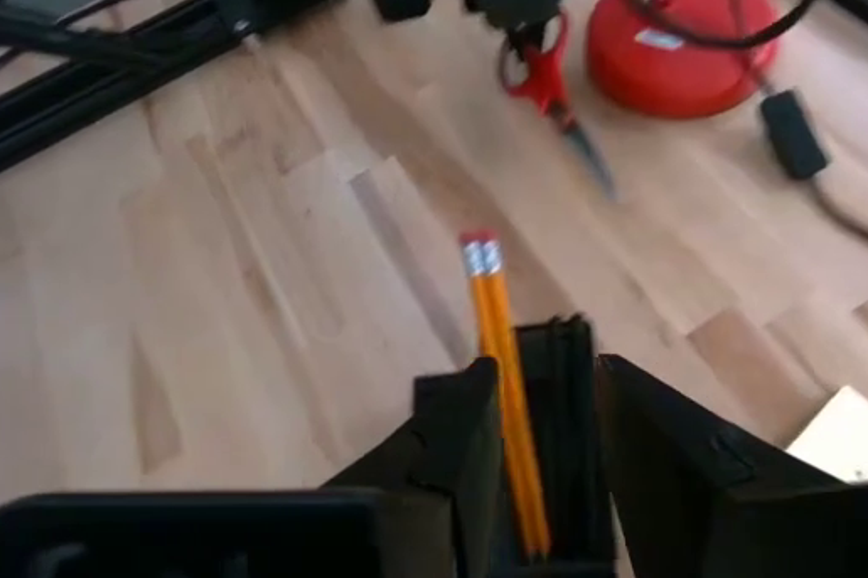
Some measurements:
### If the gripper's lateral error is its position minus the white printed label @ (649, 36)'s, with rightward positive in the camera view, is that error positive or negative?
negative

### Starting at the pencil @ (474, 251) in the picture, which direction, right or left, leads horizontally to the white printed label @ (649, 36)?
right

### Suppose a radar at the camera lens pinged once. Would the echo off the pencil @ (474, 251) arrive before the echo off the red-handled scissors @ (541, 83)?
yes

